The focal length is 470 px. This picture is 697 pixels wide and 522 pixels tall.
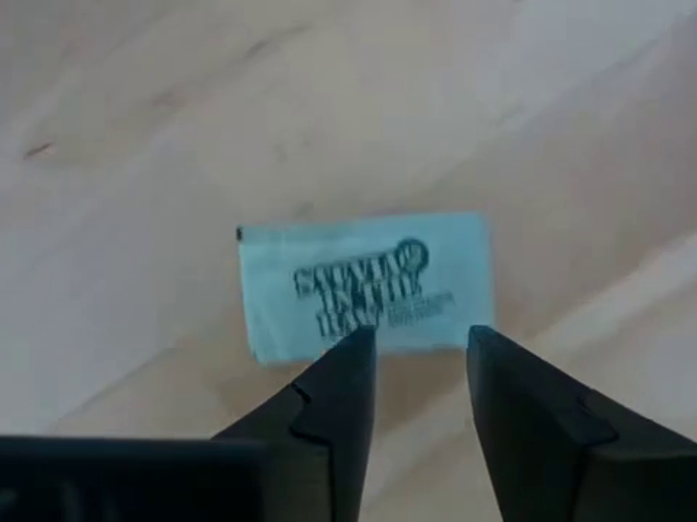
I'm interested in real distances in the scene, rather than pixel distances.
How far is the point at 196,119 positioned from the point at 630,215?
11.1cm

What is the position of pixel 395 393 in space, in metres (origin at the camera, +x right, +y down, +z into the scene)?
(0.012, 0.033, 0.116)

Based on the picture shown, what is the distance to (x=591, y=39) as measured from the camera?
116 mm

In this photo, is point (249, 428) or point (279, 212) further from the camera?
point (279, 212)

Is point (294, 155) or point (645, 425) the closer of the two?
point (645, 425)

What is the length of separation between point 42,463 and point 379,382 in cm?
8.8

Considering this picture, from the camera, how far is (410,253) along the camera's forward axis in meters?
0.110

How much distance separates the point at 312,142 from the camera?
11.5cm

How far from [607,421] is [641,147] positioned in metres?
0.084

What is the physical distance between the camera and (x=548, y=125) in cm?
11.6

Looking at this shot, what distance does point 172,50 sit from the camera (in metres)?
0.114

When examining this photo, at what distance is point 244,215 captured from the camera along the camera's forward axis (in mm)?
115

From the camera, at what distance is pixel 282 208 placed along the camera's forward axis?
115 mm

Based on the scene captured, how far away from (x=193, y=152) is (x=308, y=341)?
53mm

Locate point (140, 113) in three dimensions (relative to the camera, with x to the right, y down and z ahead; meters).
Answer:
(-0.050, -0.035, 0.115)

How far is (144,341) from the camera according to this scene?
0.116 meters
